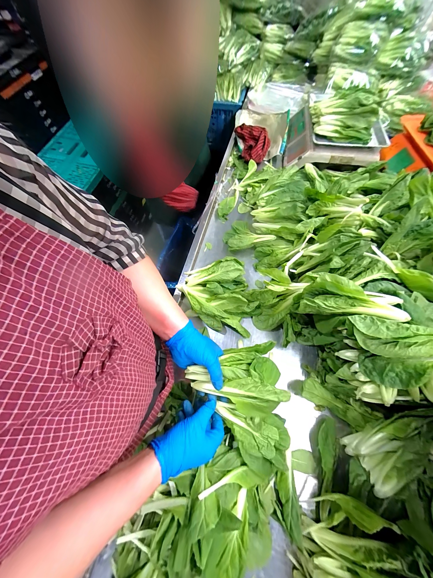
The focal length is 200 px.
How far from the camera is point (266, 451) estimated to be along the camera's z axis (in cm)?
35.6

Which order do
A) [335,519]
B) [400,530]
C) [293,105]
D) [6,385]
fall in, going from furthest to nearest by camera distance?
[293,105]
[335,519]
[400,530]
[6,385]

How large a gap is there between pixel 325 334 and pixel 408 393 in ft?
0.486

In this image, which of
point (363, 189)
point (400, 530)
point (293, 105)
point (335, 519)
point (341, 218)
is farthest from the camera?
point (293, 105)

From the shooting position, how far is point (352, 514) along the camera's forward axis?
0.311 m

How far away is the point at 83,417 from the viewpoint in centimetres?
19.3

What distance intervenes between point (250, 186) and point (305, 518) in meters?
0.860

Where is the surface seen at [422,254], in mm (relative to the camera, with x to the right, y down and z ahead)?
(432, -73, 412)

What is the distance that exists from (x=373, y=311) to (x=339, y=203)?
0.309 meters

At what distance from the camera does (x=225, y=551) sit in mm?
302

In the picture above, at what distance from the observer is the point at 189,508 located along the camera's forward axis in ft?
1.025

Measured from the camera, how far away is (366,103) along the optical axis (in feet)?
1.898

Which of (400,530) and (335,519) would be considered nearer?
(400,530)

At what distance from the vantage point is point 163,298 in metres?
0.359

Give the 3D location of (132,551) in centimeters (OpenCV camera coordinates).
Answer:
(-14.2, 44.0, 33.0)

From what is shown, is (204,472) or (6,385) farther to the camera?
(204,472)

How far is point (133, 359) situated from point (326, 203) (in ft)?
1.882

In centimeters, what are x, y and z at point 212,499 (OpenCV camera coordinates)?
(-0.6, 33.6, 31.4)

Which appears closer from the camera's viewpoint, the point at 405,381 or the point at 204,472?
the point at 405,381

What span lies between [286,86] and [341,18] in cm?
25.4

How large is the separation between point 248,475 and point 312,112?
1031 mm

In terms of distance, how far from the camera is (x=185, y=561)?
0.290 m

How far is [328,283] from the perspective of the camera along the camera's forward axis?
37.3 centimetres
